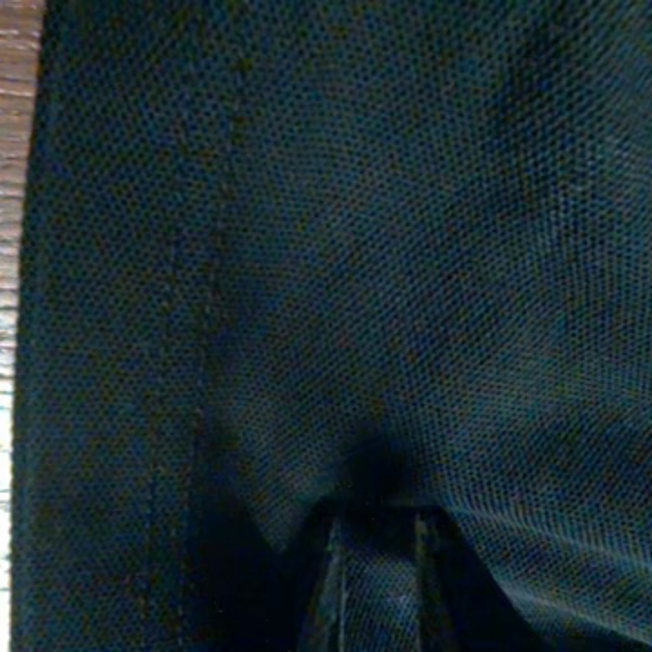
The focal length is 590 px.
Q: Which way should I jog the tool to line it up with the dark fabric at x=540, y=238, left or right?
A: That's right.
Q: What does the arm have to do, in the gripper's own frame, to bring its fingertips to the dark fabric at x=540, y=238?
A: Move 2.2 cm to the right, 4.8 cm up and 0.6 cm forward.
